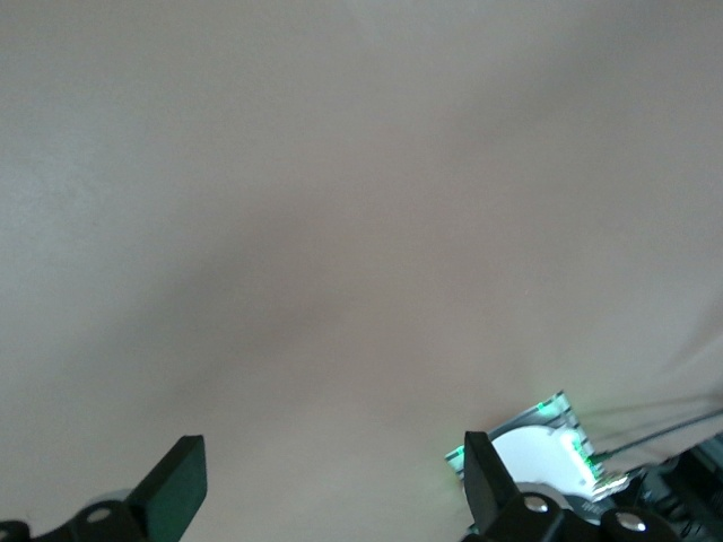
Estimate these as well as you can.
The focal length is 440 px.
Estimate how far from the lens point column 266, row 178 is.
43.6 centimeters

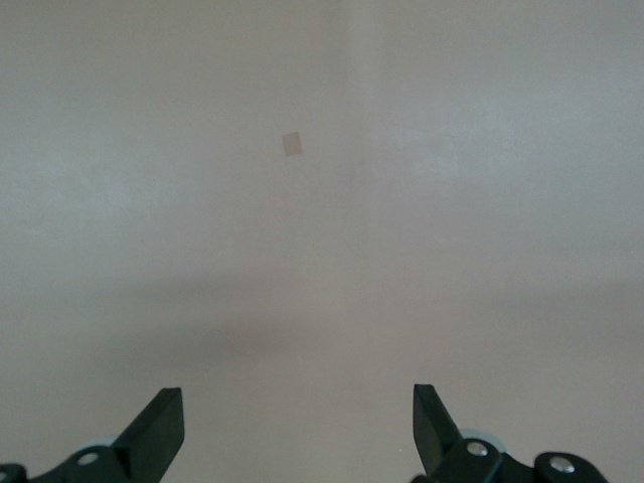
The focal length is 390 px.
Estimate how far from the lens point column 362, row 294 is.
55.2 centimeters

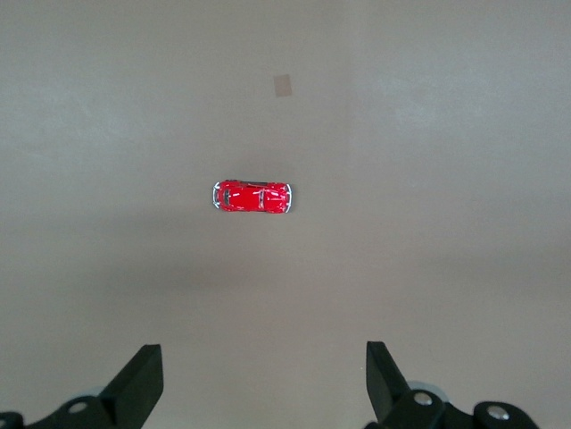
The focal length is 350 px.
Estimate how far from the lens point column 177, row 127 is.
51.2 centimeters

